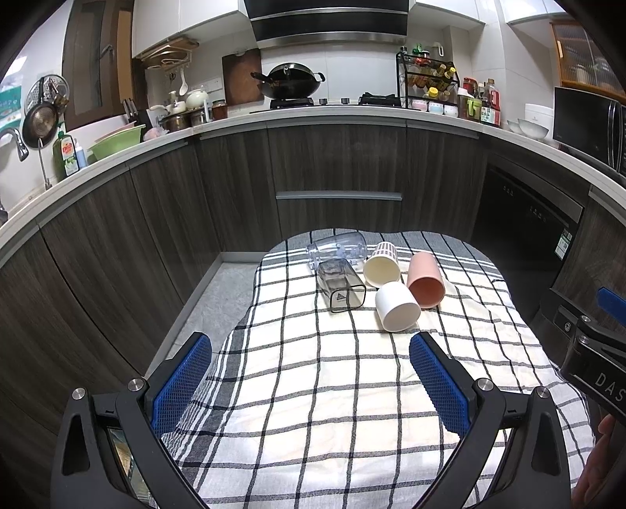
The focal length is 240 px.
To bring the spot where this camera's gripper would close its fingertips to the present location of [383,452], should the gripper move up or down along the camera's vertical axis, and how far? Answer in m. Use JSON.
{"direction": "down", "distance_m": 0.199}

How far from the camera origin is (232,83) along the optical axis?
3.934 feet

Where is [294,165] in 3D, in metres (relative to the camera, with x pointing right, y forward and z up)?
(-0.070, 1.017, 0.458)

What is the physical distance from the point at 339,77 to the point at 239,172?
907 mm

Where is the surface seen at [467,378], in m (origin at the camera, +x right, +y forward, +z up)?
(0.058, 0.068, -0.041)

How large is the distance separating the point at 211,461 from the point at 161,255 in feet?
2.794

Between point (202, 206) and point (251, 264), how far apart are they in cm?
45.2

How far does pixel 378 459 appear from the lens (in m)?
0.217

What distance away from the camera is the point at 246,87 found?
122.2 centimetres

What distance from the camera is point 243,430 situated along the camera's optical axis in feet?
0.854

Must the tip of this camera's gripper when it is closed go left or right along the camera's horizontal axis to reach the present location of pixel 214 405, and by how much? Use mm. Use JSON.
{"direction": "left", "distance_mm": 140}

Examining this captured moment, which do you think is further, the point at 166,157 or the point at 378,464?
the point at 166,157

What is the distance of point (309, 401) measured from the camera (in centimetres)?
29.6

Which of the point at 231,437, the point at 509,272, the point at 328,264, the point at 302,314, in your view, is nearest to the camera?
the point at 231,437

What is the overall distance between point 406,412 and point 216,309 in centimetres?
105.1

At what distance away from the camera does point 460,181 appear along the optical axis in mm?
930

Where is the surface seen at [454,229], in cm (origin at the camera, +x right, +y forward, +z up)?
(75.1, 107.8, 19.3)

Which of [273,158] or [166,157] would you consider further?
[273,158]

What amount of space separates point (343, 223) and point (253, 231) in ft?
1.571

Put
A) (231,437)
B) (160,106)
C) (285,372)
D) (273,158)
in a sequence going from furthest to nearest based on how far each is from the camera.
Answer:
(160,106), (273,158), (285,372), (231,437)

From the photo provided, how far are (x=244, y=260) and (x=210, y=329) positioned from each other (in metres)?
0.497

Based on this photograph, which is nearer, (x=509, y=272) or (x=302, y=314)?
(x=302, y=314)

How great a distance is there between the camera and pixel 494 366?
0.291 m

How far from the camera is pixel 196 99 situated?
1.147 meters

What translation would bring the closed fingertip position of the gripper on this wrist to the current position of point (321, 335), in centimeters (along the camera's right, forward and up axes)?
(1.8, 26.2, -8.1)

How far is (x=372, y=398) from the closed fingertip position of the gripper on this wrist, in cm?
23.7

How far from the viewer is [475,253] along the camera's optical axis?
54.3cm
